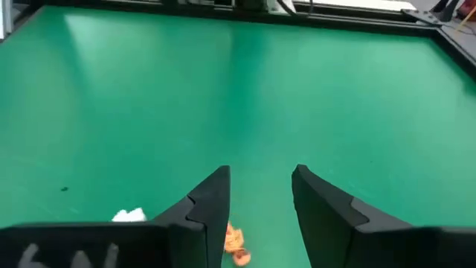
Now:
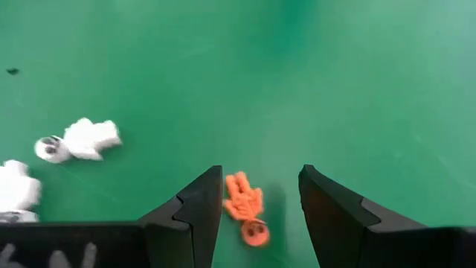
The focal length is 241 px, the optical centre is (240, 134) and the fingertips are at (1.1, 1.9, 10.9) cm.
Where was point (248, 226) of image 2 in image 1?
[236, 253]
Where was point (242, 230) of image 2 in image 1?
[233, 257]
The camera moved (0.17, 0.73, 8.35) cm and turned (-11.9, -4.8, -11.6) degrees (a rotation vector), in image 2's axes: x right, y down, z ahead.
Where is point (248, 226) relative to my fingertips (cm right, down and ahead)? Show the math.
Same point in image 1: (236, 253)
Lens distortion: small
Corrected for the turn = (236, 253) rotated by (11.9, 4.8, 11.6) degrees = (238, 195)
Shift in y = 195 - 226 = -31 px
Pixels from centre = 195 - 134 = 61 px
Depth = (focal length * move down - pixels from centre * move ahead) / shift = (241 * 0.73 - 61 * 8.35) / (-31) = (175.93 - 509.35) / (-31) = -333.42 / (-31) = 10.8 cm
Right of the camera = (x - centre x) * depth / focal length = (248 - 240) * 10.8 / 241 = 0.4 cm
Down from the camera = (y - centre y) * depth / focal length = (226 - 134) * 10.8 / 241 = 4.1 cm
Offset = (right, down, depth) - fingertips = (0.4, 4.1, 10.8) - (1.1, 1.9, 10.9) = (-0.7, 2.2, -0.1) cm
If I closed now, would that point be between the fingertips? no
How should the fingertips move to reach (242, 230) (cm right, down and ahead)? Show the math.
Same point in image 1: (233, 257)
Lens distortion: small
Corrected for the turn = (233, 257) rotated by (11.9, 4.8, 11.6) degrees = (235, 198)
Shift in y = 198 - 230 = -32 px
Pixels from centre = 198 - 134 = 64 px
Depth = (focal length * move down - pixels from centre * move ahead) / shift = (241 * 0.73 - 64 * 8.35) / (-32) = (175.93 - 534.4) / (-32) = -358.47 / (-32) = 11.2 cm
Right of the camera = (x - centre x) * depth / focal length = (242 - 240) * 11.2 / 241 = 0.1 cm
Down from the camera = (y - centre y) * depth / focal length = (230 - 134) * 11.2 / 241 = 4.5 cm
Offset = (right, down, depth) - fingertips = (0.1, 4.5, 11.2) - (1.1, 1.9, 10.9) = (-1.0, 2.6, 0.3) cm
If I closed now, would that point be between the fingertips? no
